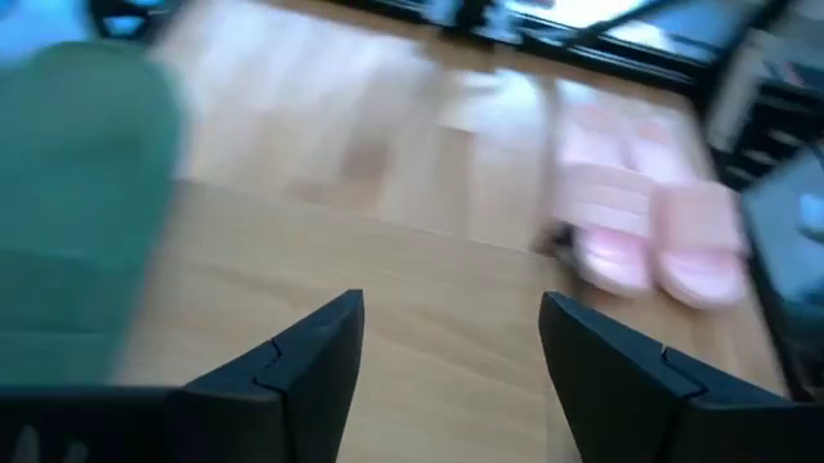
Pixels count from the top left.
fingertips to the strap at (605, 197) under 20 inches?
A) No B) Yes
B)
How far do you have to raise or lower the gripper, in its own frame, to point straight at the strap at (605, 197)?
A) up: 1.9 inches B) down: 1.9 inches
B)
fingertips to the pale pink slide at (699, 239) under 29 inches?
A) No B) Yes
B)
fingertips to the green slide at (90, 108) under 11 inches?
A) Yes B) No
A)
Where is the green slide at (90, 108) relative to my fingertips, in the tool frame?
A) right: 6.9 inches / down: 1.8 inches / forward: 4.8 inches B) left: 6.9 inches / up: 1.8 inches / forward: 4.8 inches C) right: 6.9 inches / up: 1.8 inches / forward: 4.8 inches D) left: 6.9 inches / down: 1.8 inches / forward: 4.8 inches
B)
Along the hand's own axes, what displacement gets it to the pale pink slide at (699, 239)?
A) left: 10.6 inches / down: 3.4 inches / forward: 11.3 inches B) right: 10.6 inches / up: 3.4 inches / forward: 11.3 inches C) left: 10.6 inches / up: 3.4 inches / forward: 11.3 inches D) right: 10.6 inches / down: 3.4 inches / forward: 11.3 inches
D)
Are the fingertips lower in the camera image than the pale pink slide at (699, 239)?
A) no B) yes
B)
